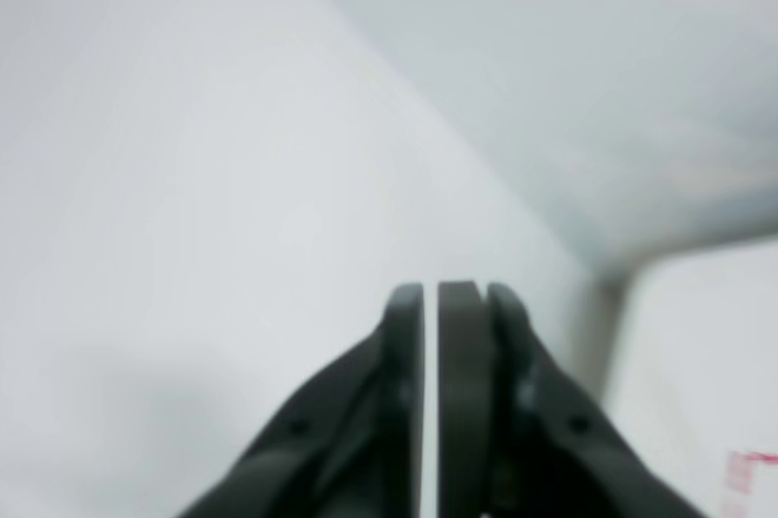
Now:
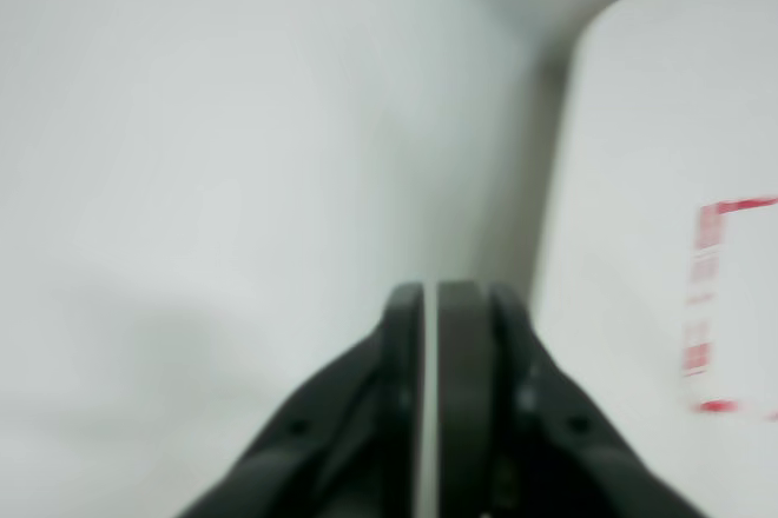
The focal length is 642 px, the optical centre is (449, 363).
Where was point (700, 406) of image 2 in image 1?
out of view
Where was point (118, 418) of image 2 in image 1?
out of view
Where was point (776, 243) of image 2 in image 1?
out of view
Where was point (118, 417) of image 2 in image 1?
out of view
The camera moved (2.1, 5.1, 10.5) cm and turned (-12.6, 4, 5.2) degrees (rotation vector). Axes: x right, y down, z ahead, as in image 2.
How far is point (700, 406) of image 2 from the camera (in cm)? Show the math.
Same point in image 1: out of view, so can't triangulate
Estimated depth ≈ 43.3 cm
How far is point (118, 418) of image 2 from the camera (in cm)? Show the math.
Same point in image 1: out of view, so can't triangulate
Estimated depth ≈ 40.5 cm
